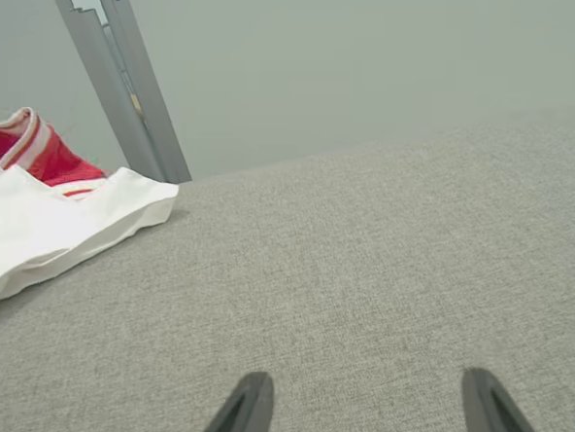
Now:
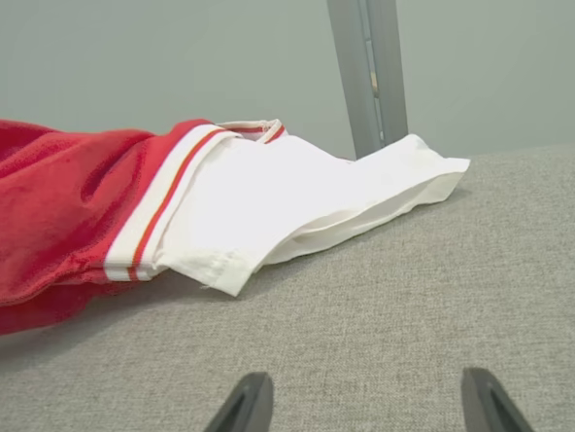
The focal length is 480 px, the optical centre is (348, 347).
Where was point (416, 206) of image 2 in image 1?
[139, 229]
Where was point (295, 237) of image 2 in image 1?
[25, 270]
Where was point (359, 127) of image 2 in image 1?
[129, 146]
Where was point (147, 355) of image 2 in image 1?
out of view
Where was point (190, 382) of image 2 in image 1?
out of view
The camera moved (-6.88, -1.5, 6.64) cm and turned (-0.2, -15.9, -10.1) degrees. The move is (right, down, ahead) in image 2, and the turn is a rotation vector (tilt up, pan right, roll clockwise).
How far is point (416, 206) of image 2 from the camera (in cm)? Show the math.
In image 1: (139, 229)
Lens distortion: small
Without the rotation = (139, 229) rotated by (0.2, 15.9, 10.1) degrees = (305, 214)
Parallax in x = 305 - 416 = -111 px
Pixels from centre = 305 - 348 = -43 px
Depth = (focal length · move right - pixels from centre · move ahead) / parallax = (480 · (-6.88) - (-43) · 6.64) / (-111) = (-3302.4 - (-285.52)) / (-111) = -3016.88 / (-111) = 27.2 cm
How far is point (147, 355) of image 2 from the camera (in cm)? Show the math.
In image 1: out of view, so can't triangulate
Estimated depth ≈ 21.1 cm
